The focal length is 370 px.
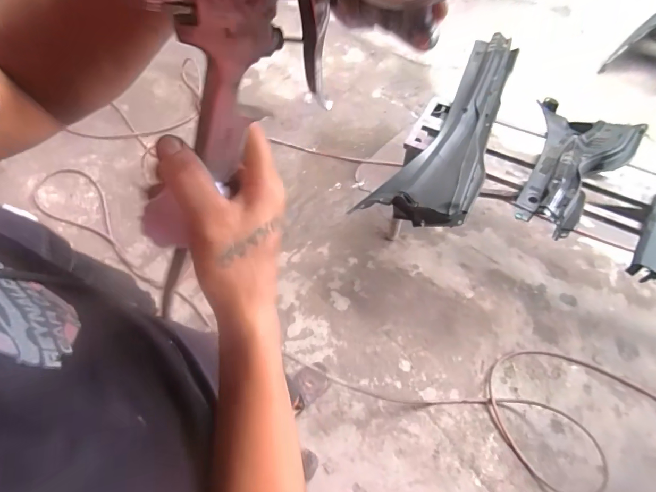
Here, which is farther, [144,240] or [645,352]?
[144,240]

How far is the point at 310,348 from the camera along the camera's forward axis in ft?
4.715

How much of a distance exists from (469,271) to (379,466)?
80.5 cm

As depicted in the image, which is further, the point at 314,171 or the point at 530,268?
the point at 314,171

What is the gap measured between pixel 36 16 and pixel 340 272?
1386mm

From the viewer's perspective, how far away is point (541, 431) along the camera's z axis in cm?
122.6

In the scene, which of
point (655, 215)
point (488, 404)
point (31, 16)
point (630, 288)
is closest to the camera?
point (31, 16)

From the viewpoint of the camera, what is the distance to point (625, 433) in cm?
120.8

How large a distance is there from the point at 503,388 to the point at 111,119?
228.8 cm

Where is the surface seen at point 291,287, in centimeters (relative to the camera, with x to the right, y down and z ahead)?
(-15.0, 16.7, 148.7)

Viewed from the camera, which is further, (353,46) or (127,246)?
(353,46)

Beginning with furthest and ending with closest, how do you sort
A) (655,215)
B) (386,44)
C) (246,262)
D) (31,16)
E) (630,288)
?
(386,44), (630,288), (655,215), (31,16), (246,262)

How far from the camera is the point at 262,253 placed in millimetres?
237

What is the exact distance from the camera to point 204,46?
185mm

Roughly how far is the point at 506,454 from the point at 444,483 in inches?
9.23

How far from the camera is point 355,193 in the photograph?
1.788 metres

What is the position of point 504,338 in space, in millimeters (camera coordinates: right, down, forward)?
(664, 348, 1381)

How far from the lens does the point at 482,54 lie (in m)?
1.330

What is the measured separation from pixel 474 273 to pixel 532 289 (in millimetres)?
228

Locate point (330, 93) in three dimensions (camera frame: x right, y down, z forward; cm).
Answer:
(1.6, -84.0, 202.0)

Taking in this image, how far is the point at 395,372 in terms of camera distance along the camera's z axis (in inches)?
53.16

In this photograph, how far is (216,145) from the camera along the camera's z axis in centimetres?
22.8

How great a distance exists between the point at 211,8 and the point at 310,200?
157.7 centimetres
